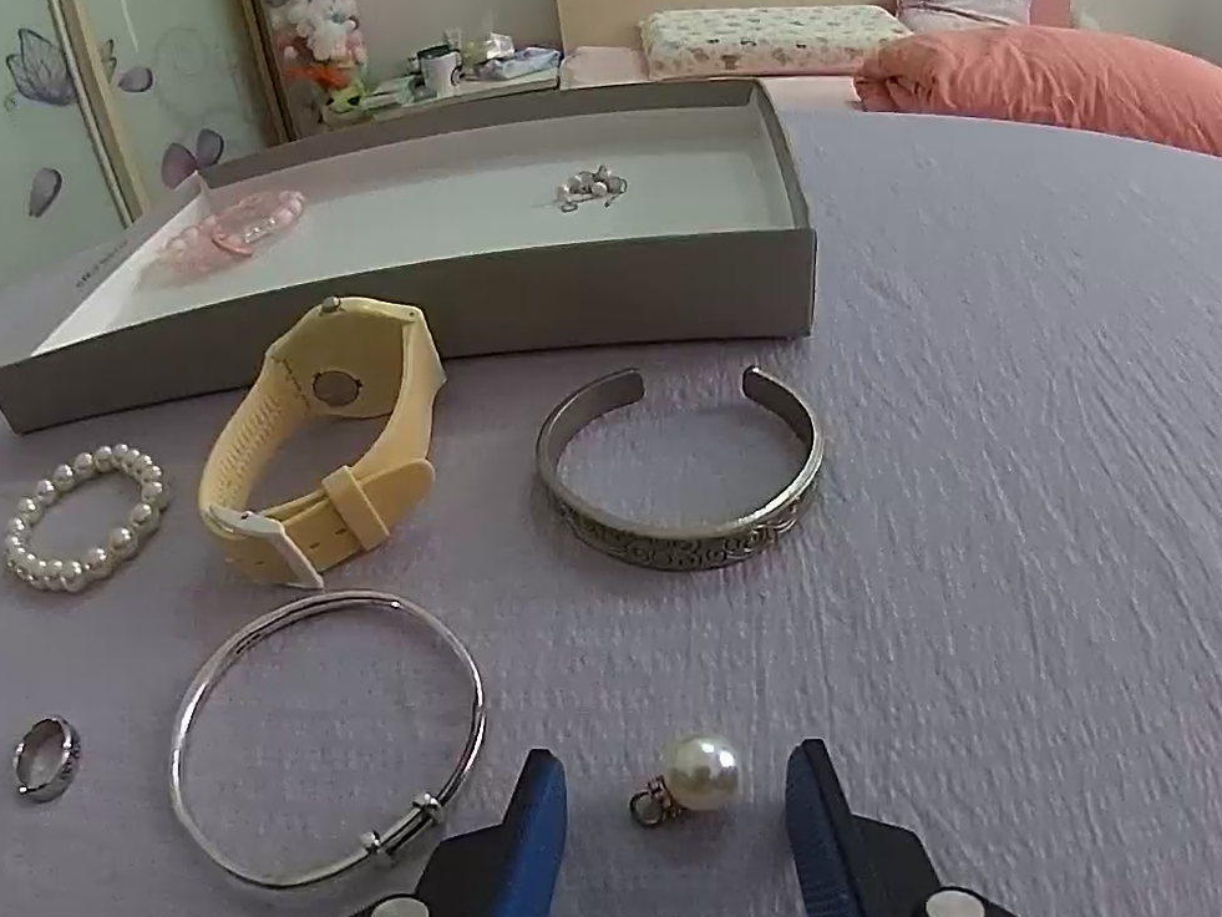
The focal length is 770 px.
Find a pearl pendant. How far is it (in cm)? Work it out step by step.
Location: (703, 769)
Edges: (644, 787), (739, 762)
Size in pixels = √((739 − 644)² + (787 − 762)²) = 98 px
True size ≈ 1.6 cm
Distance = focal length × true size / size in pixels = 770 × 1.6 / 98 = 12.6 cm
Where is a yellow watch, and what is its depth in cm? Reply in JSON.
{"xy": [350, 359], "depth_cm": 18.7}
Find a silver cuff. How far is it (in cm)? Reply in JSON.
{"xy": [640, 545], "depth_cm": 15.9}
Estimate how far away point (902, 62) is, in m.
1.032
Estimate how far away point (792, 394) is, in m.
0.183
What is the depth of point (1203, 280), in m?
0.245
